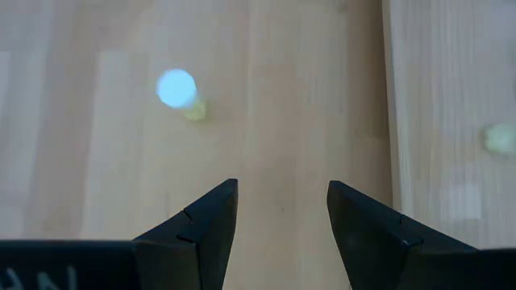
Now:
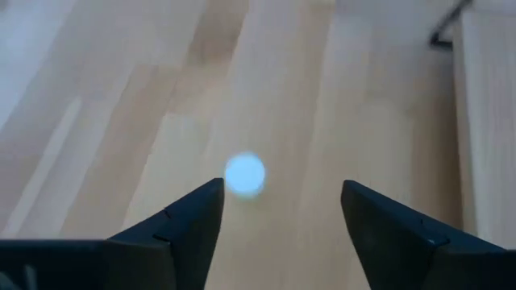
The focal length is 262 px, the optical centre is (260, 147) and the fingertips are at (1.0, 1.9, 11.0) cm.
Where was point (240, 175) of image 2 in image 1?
[176, 92]
